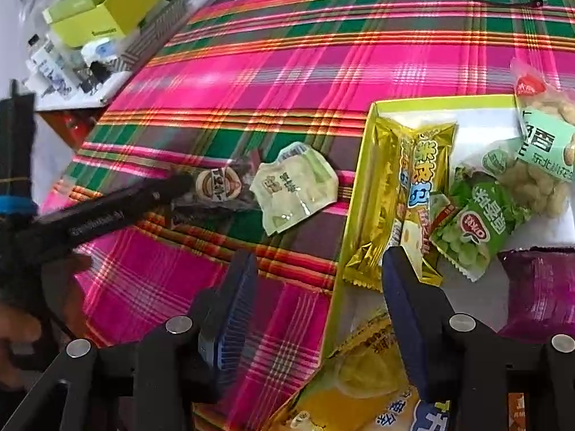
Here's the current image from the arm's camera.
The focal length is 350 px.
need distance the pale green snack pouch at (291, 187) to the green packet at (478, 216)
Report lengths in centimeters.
They're about 13.7 centimeters apart.
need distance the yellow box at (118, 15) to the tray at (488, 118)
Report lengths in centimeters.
They're about 67.2 centimeters apart.
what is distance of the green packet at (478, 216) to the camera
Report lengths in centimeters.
Depth: 17.2 centimeters.
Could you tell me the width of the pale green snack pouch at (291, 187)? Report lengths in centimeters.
It's about 6.1 centimeters across.
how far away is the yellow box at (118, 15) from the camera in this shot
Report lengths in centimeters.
It's about 56.9 centimeters away.
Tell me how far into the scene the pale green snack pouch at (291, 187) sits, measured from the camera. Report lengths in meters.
Approximately 0.259 meters.
